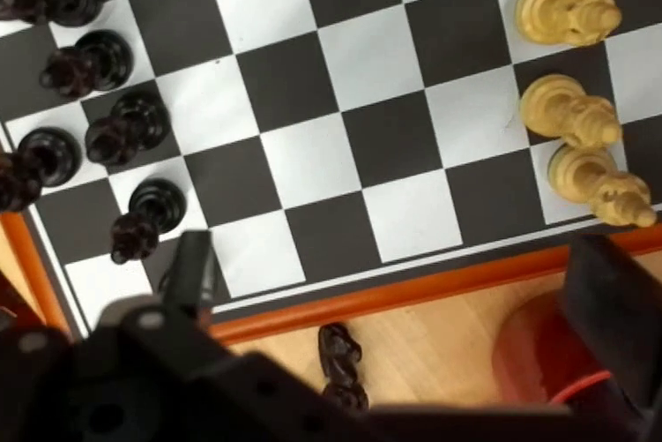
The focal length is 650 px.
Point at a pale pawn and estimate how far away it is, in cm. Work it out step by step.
Location: (591, 182)
Edges: (591, 210), (617, 167)
Apparent span = √((617 - 591)² + (210 - 167)²) = 50 px
Physical span ≈ 2.0 cm
Distance from the camera = focal length × physical span / apparent span = 650 × 2.0 / 50 = 26.0 cm
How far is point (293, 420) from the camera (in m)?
0.083
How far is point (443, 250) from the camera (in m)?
0.317
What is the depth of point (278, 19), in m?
0.292
